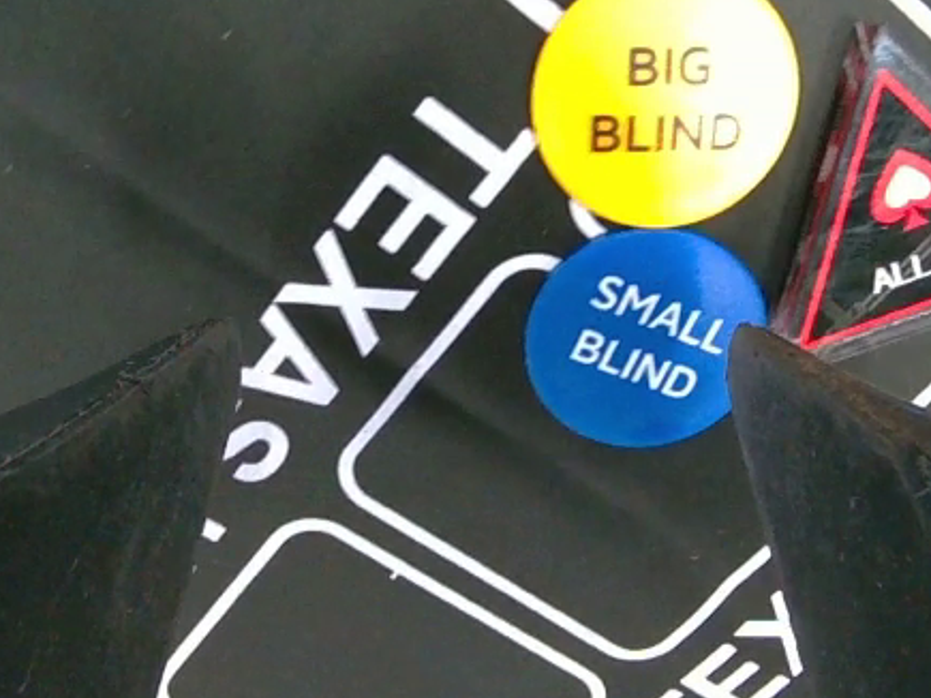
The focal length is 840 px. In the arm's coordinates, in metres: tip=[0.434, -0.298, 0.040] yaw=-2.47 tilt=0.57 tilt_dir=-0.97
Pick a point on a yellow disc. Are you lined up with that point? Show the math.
Yellow disc: pixel (664, 103)
Going straight down, the gripper lands at: (479, 299)
Offset right in the image ≈ 0.034 m
Offset up in the image ≈ 0.039 m
Image right, in the arm's axes = (cos(yaw), sin(yaw)) = (cos(-2.47), sin(-2.47)) = (-0.783, -0.622)
Image up, in the arm's axes = (-sin(yaw), cos(yaw)) = (0.622, -0.783)
Move = offset right × image right + offset up × image up = 0.034 × (-0.783, -0.622) + 0.039 × (0.622, -0.783) = (-0.002, -0.052) m
New position = tip + move = (0.434, -0.298) + (-0.002, -0.052) = (0.432, -0.350) m
Length of the move = √((-0.002)² + (-0.052)²) = 0.052 m
Lined up (within 0.02 m)? 0.052 ≥ 0.02, so no
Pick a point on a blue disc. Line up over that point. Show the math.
Blue disc: pixel (634, 317)
Going straight down, the gripper lands at: (479, 299)
Offset right in the image ≈ 0.031 m
Offset up in the image ≈ -0.003 m
Image right, in the arm's axes = (cos(yaw), sin(yaw)) = (cos(-2.47), sin(-2.47)) = (-0.783, -0.622)
Image up, in the arm's axes = (-sin(yaw), cos(yaw)) = (0.622, -0.783)
Move = offset right × image right + offset up × image up = 0.031 × (-0.783, -0.622) + (-0.003) × (0.622, -0.783) = (-0.026, -0.017) m
New position = tip + move = (0.434, -0.298) + (-0.026, -0.017) = (0.408, -0.315) m
Length of the move = √((-0.026)² + (-0.017)²) = 0.031 m
Already lined up (within 0.02 m)? 0.031 ≥ 0.02, so no
